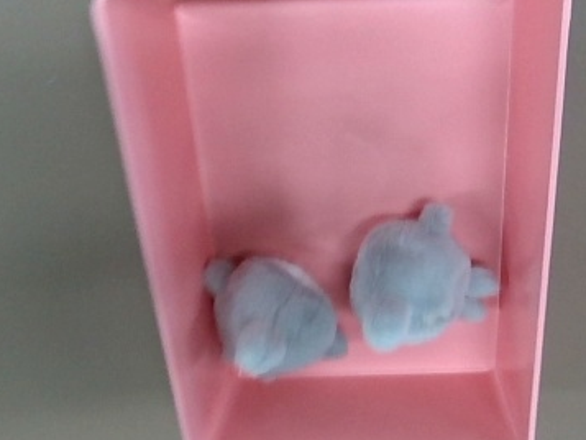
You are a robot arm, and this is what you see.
> Compute the depth of the pink bin at (337, 102) in camera coordinates. (Unit: inches) Round it.
17 inches
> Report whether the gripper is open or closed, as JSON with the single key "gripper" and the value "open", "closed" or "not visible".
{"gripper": "not visible"}
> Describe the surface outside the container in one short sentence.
It is a plain grey surface.
> Does the gap between the lens and pixel (74, 245) exceed 41 inches? True or false?
false
> in the picture how much farther away pixel (153, 176) is than pixel (558, 15)
(Unit: inches) Round it.
3 inches
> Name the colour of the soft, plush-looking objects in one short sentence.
They are light bluish-grey.
